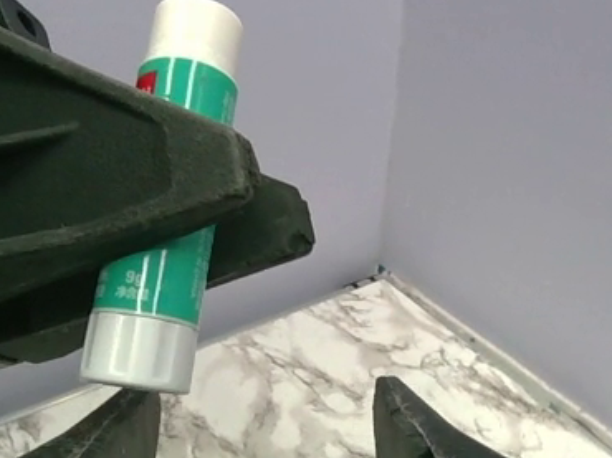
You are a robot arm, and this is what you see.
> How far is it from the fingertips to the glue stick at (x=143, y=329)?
4.8 centimeters.
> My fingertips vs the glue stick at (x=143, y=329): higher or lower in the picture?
Lower.
